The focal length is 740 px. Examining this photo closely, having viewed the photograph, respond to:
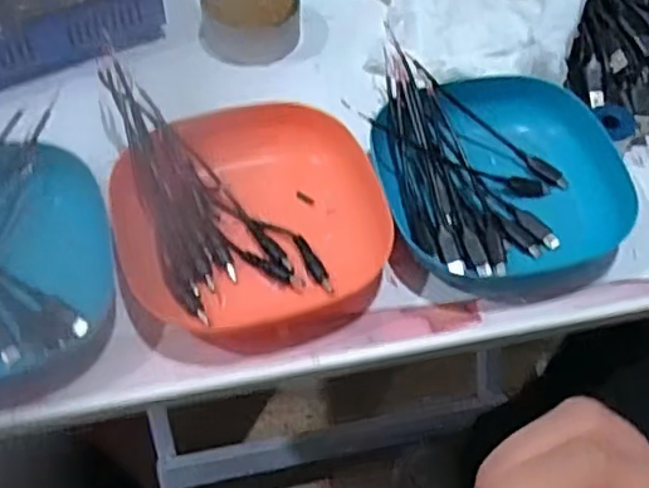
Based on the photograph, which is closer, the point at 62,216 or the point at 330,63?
the point at 62,216

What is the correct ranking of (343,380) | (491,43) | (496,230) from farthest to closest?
(343,380)
(491,43)
(496,230)

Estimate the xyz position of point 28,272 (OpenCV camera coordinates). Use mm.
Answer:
(-154, 15, 396)

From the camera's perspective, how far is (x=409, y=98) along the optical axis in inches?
17.25

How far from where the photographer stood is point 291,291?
39.4 cm

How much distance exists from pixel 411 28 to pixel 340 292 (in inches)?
8.54

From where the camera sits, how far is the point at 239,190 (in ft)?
1.404

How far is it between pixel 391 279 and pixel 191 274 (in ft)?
0.352

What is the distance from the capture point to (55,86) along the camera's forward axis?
1.548 ft

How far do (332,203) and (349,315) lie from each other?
0.231ft

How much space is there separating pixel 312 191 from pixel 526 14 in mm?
205

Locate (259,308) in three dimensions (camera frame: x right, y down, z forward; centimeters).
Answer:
(-3.3, 3.4, 38.8)

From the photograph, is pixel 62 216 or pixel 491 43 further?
pixel 491 43

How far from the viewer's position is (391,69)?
0.444 metres

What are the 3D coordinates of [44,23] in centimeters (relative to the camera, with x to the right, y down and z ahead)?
(-16.8, -13.3, 46.5)

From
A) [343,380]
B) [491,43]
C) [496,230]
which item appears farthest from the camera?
[343,380]

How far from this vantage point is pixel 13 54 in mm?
463

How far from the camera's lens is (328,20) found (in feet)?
1.724

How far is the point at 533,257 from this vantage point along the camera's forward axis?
1.340 feet

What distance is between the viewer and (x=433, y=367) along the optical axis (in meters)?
0.908

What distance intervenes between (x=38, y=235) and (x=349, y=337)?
17.3cm

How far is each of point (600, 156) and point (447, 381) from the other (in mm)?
520
